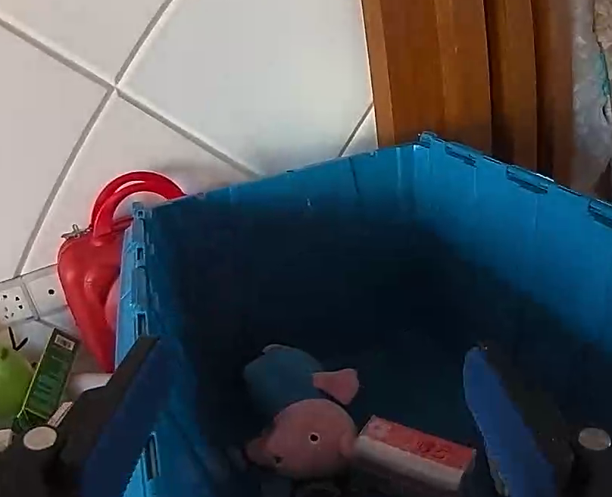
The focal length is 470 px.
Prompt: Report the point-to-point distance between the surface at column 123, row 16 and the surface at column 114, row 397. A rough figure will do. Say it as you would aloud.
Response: Seventy centimetres.

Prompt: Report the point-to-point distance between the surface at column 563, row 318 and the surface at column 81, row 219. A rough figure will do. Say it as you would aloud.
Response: Seventy centimetres.

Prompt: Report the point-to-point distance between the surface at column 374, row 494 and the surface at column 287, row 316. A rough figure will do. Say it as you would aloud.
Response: Twenty-seven centimetres.

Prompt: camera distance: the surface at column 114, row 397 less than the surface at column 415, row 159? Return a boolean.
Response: True

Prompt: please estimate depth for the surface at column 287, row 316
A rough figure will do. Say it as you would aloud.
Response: Sixty-four centimetres.

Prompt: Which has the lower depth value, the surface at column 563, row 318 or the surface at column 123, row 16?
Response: The surface at column 563, row 318.

